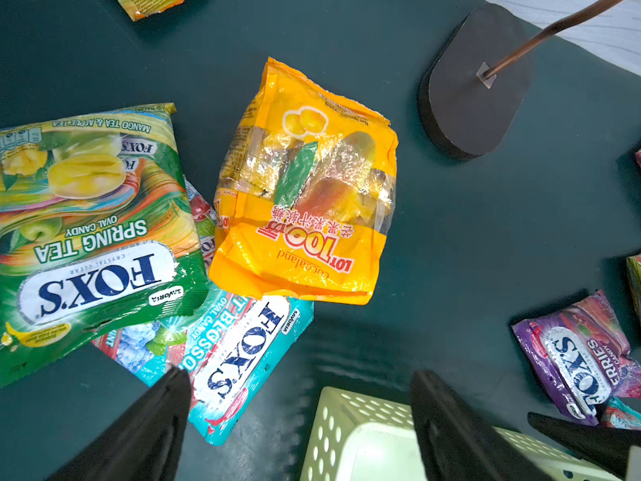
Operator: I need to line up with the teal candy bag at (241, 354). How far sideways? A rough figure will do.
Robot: Left 47 mm.
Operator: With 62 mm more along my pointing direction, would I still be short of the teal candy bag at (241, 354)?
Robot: Yes.
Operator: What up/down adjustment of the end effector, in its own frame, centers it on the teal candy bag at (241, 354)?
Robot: Down 89 mm.
